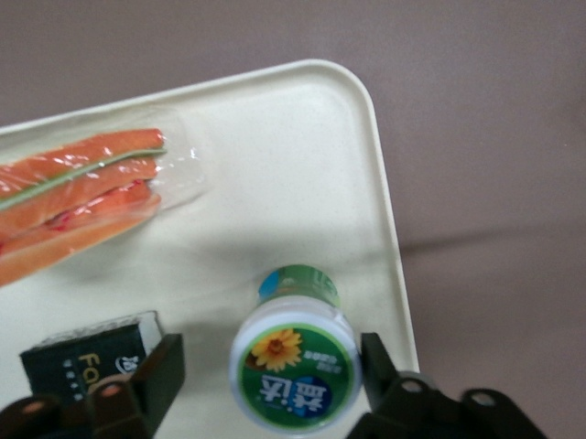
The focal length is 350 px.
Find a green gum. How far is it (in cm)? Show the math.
Location: (295, 371)
Opposite edges: (229, 377), (351, 329)
Size in the image = √((351 - 229)² + (377 - 329)²) = 131 px
True size ≈ 5.2 cm
Distance = focal length · true size / size in the image = 350 · 5.2 / 131 = 13.9 cm
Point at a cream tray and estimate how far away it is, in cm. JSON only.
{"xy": [302, 165], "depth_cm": 21.1}
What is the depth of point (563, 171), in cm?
21.1
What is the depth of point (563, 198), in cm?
21.3
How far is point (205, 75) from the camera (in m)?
0.21
